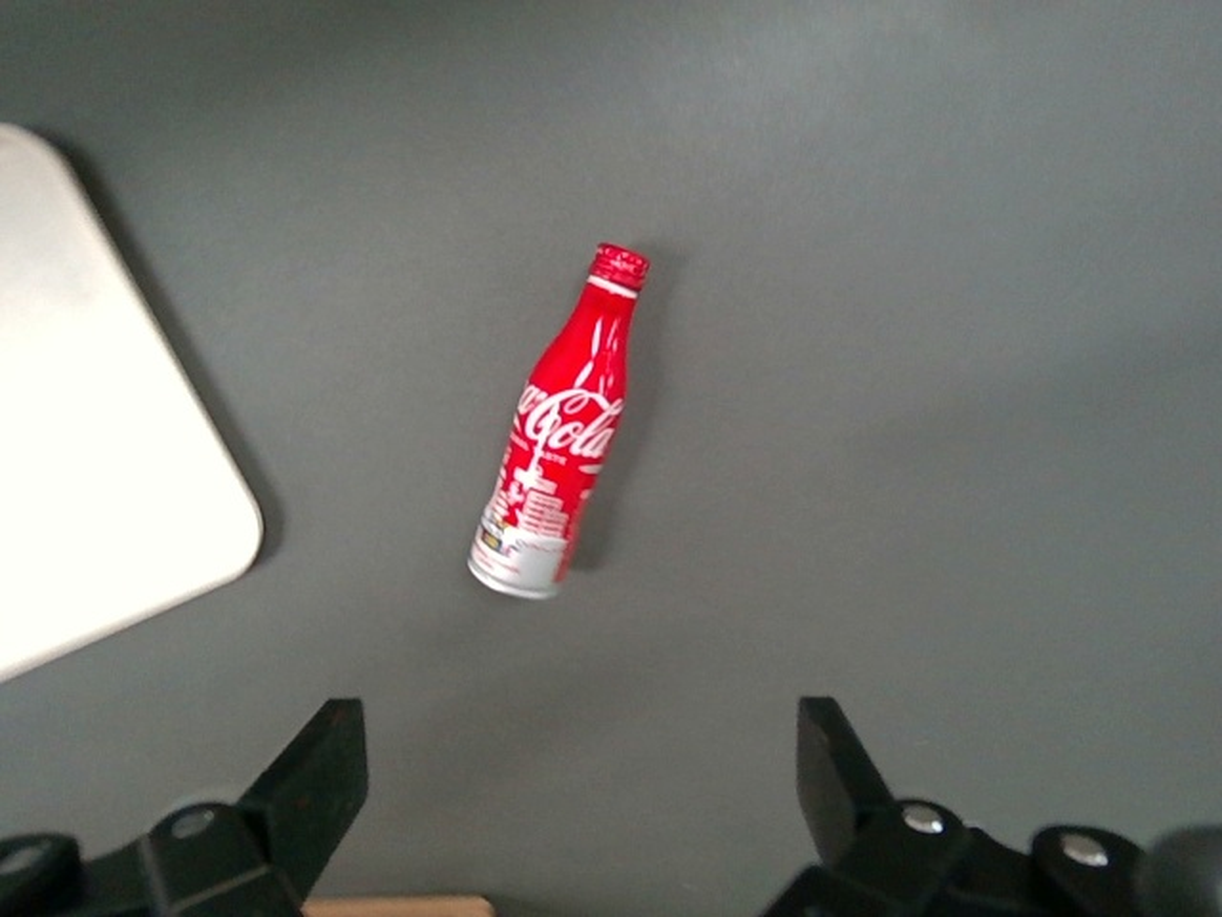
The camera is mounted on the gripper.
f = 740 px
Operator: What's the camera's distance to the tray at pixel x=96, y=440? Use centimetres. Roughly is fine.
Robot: 42 centimetres
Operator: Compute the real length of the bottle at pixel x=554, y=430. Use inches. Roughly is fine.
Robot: 7 inches
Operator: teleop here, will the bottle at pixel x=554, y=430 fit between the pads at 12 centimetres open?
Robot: yes
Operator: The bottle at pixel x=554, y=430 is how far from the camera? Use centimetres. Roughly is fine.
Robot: 36 centimetres
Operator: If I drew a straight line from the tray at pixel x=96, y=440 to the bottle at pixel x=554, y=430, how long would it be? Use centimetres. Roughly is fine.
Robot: 28 centimetres
